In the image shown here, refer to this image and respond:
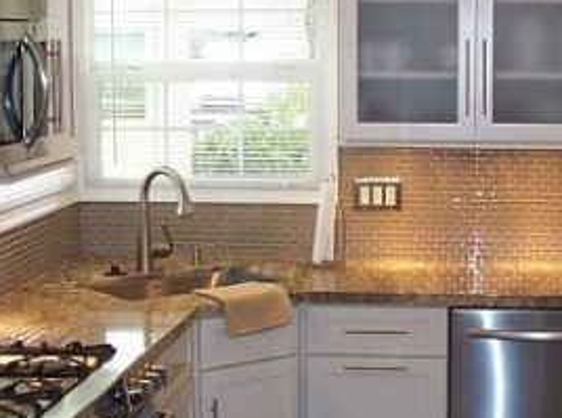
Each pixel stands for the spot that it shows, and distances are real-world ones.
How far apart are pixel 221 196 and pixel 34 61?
1.53m

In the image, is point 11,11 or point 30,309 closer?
point 11,11

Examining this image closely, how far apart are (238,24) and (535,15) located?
1.04 meters

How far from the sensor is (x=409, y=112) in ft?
14.5

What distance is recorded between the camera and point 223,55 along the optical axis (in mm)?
4758

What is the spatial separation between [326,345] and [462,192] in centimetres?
82

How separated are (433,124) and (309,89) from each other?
526mm

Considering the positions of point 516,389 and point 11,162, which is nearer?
point 11,162

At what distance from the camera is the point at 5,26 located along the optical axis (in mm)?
3202

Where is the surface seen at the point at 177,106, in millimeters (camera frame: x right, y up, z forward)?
(-360, 358, 4801)

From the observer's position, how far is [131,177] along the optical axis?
4838 millimetres

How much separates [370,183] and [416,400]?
2.74ft

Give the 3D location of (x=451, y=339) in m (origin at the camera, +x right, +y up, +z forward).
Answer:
(0.52, -0.40, 4.16)

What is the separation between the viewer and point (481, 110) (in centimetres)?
437

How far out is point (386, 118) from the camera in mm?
4431

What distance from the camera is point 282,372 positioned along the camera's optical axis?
420 cm

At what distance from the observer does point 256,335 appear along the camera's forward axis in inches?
161

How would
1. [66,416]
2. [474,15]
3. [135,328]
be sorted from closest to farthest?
[66,416] < [135,328] < [474,15]

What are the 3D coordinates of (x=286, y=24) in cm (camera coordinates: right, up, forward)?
(2, 63, 471)

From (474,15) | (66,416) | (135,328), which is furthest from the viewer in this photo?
(474,15)

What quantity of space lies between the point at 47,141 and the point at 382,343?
4.10 feet

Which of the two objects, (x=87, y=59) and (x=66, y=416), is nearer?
(x=66, y=416)

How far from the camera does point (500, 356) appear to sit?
4139mm
